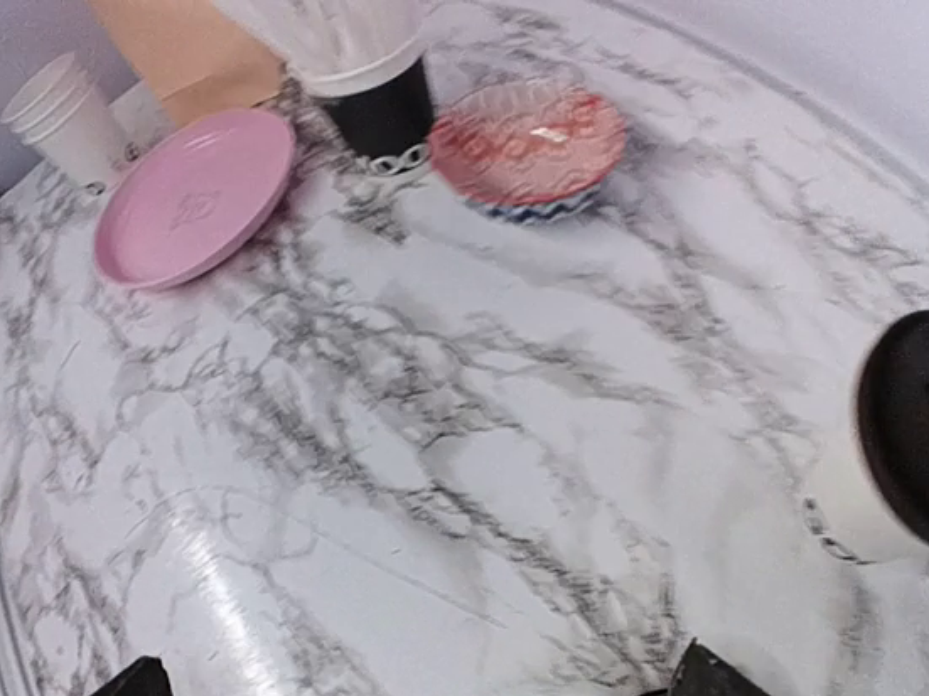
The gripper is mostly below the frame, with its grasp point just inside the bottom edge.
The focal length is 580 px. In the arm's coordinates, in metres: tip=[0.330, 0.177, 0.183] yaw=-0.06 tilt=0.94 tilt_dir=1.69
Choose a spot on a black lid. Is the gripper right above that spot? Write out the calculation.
Black lid: pixel (916, 371)
Spot straight below the gripper: (516, 677)
Error right in the image ≈ 0.157 m
Error up in the image ≈ 0.076 m
Image right, in the arm's axes = (cos(yaw), sin(yaw)) = (cos(-0.06), sin(-0.06)) = (0.998, -0.060)
Image up, in the arm's axes = (-sin(yaw), cos(yaw)) = (0.060, 0.998)
Move = error right × image right + error up × image up = 0.157 × (0.998, -0.060) + 0.076 × (0.060, 0.998) = (0.161, 0.066) m
Goal = tip + move = (0.330, 0.177) + (0.161, 0.066) = (0.491, 0.243) m
Distance to move = √(0.161² + 0.066²) = 0.174 m
Lined up (within 0.02 m)? 0.174 ≥ 0.02, so no
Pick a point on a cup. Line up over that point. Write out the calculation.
Cup: pixel (376, 101)
Spot straight below the gripper: (516, 677)
Error right in the image ≈ -0.046 m
Error up in the image ≈ 0.314 m
Image right, in the arm's axes = (cos(yaw), sin(yaw)) = (cos(-0.06), sin(-0.06)) = (0.998, -0.060)
Image up, in the arm's axes = (-sin(yaw), cos(yaw)) = (0.060, 0.998)
Move = error right × image right + error up × image up = -0.046 × (0.998, -0.060) + 0.314 × (0.060, 0.998) = (-0.027, 0.316) m
Goal = tip + move = (0.330, 0.177) + (-0.027, 0.316) = (0.303, 0.493) m
Distance to move = √((-0.027)² + 0.316²) = 0.317 m
Lined up already (within 0.02 m)? 0.317 ≥ 0.02, so no
